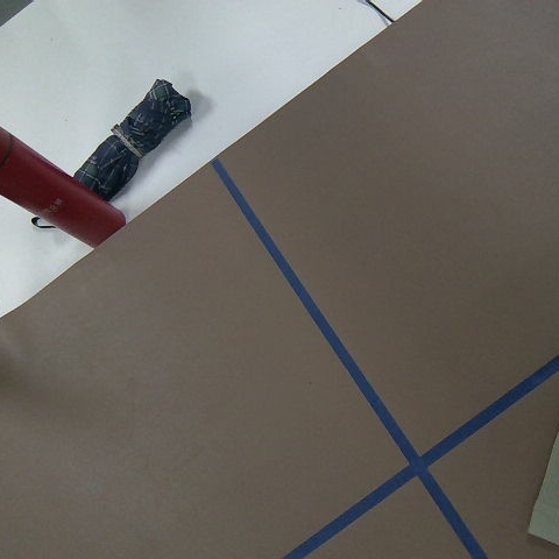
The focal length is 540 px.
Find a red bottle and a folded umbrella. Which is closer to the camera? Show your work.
Red bottle: pixel (34, 176), depth ≈ 64.4 cm
Folded umbrella: pixel (133, 141), depth ≈ 78.6 cm
Depths: 64.4 < 78.6
Closer: red bottle
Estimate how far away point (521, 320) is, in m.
0.461
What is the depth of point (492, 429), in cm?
43.8
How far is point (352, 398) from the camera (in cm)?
47.8
